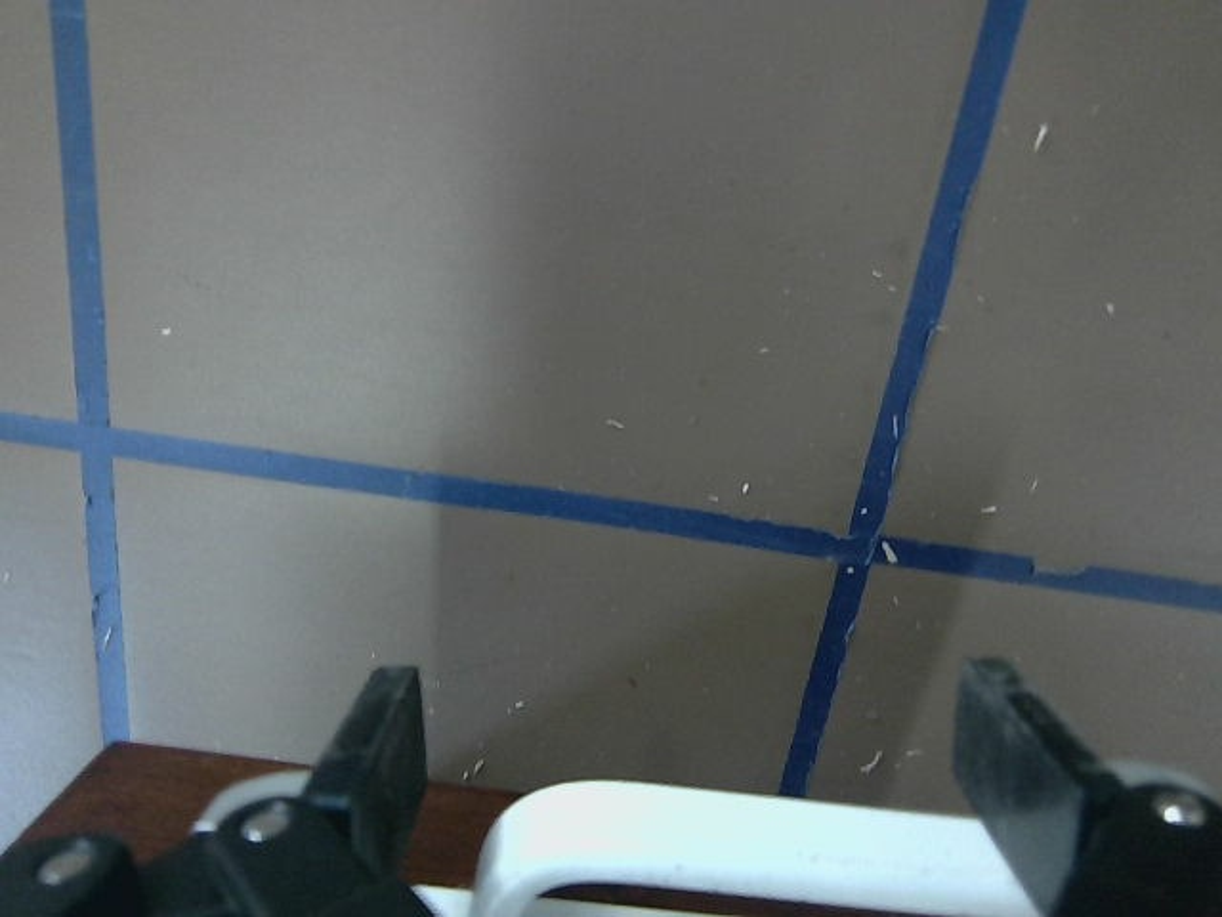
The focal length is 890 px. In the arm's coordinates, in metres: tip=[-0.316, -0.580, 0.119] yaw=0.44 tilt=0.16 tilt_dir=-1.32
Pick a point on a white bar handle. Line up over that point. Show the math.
White bar handle: at (762, 833)
Going straight down, the gripper lands at: (683, 446)
Offset right in the image ≈ 0.013 m
Offset up in the image ≈ -0.026 m
Image right, in the arm's axes = (cos(yaw), sin(yaw)) = (cos(0.44), sin(0.44)) = (0.905, 0.426)
Image up, in the arm's axes = (-sin(yaw), cos(yaw)) = (-0.426, 0.905)
Move = offset right × image right + offset up × image up = 0.013 × (0.905, 0.426) + (-0.026) × (-0.426, 0.905) = (0.023, -0.018) m
New position = tip + move = (-0.316, -0.580) + (0.023, -0.018) = (-0.293, -0.598) m
Distance to move = √(0.023² + (-0.018)²) = 0.029 m
Lined up already (within 0.02 m)? 0.029 ≥ 0.02, so no
